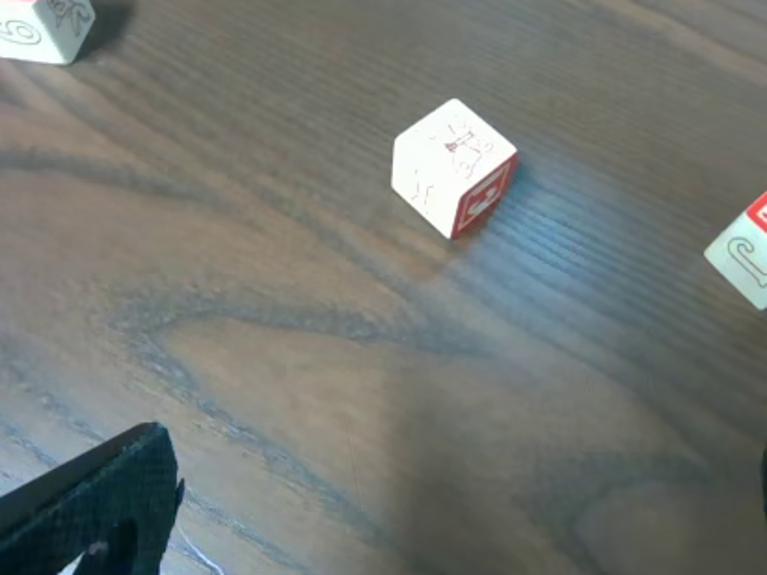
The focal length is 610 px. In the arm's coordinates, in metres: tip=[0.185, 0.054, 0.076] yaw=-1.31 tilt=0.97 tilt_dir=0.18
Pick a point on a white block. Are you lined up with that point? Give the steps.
White block: at (455, 168)
Going straight down, the gripper lands at: (419, 530)
Offset right in the picture ≈ 0.005 m
Offset up in the picture ≈ 0.104 m
Picture right, in the arm's axes = (cos(yaw), sin(yaw)) = (cos(-1.31), sin(-1.31)) = (0.258, -0.966)
Picture up, in the arm's axes = (-sin(yaw), cos(yaw)) = (0.966, 0.258)
Move = offset right * picture right + offset up * picture up = 0.005 * (0.258, -0.966) + 0.104 * (0.966, 0.258) = (0.102, 0.022) m
Target = tip + move = (0.185, 0.054) + (0.102, 0.022) = (0.287, 0.076) m
Length of the move = sqrt(0.102^2 + 0.022^2) = 0.104 m
Lined up (within 0.02 m)? 0.104 >= 0.02, so no
